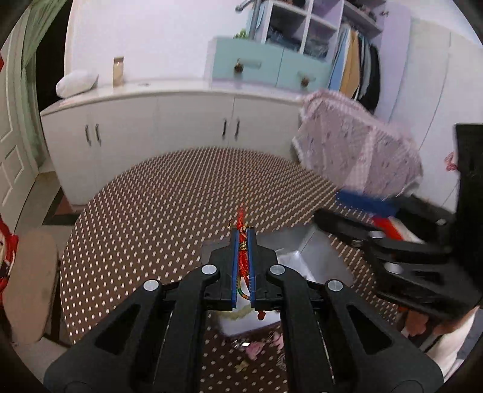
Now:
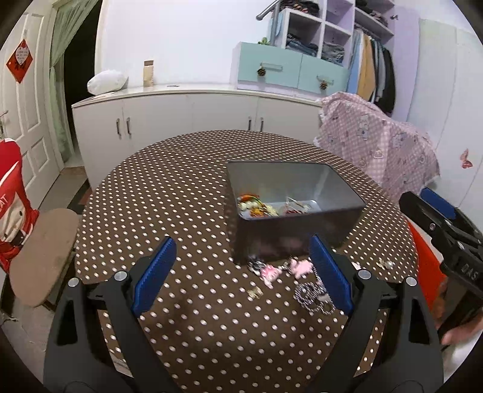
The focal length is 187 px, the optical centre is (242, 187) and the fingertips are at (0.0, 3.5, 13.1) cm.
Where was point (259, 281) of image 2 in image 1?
[245, 356]
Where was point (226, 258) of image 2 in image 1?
[211, 336]
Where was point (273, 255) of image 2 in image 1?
[256, 333]
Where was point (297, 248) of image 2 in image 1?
[278, 324]
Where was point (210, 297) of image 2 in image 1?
[203, 373]
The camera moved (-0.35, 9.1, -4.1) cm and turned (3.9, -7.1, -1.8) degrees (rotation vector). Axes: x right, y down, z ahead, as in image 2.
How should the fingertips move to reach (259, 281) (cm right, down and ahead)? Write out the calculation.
Same point in image 1: (245, 356)
Lens distortion: too large to triangulate
Estimated depth ≈ 16.1 cm
Right of the camera ≈ 1.6 cm
Down from the camera ≈ 8.9 cm
Offset = (right, down, depth) − fingertips = (1.6, 8.9, 16.1) − (0.0, 3.5, 13.1) = (1.6, 5.4, 3.0) cm
Between the fingers? no
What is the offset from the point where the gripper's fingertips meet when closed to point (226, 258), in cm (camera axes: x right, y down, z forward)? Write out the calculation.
Same point in image 1: (211, 336)
Lens distortion: too large to triangulate
Estimated depth ≈ 18.0 cm
Right of the camera ≈ -1.7 cm
Down from the camera ≈ 7.1 cm
Offset = (right, down, depth) − fingertips = (-1.7, 7.1, 18.0) − (0.0, 3.5, 13.1) = (-1.7, 3.6, 4.9) cm
Between the fingers? no
